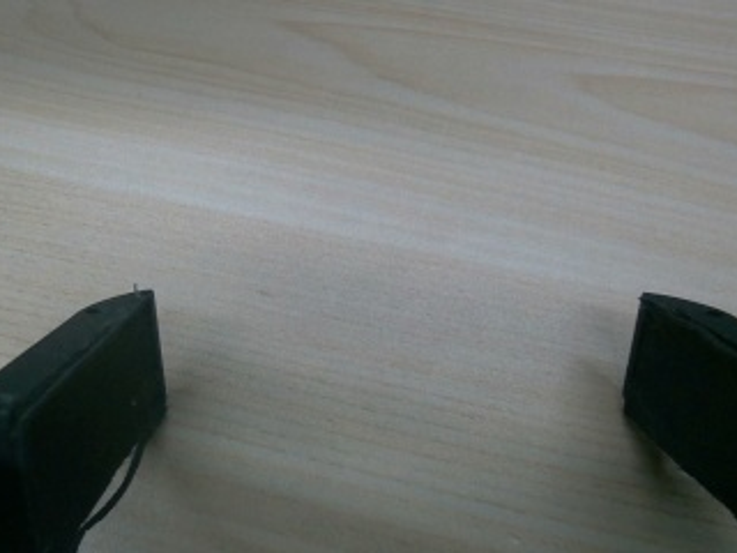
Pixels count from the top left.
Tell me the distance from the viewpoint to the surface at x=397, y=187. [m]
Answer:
0.123 meters
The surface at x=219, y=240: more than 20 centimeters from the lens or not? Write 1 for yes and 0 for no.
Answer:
0
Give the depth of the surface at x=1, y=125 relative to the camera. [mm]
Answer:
128 millimeters
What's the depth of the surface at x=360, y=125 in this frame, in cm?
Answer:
13.2 centimeters
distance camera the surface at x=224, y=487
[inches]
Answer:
3.6 inches
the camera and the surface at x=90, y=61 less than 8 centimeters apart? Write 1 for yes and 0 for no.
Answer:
0
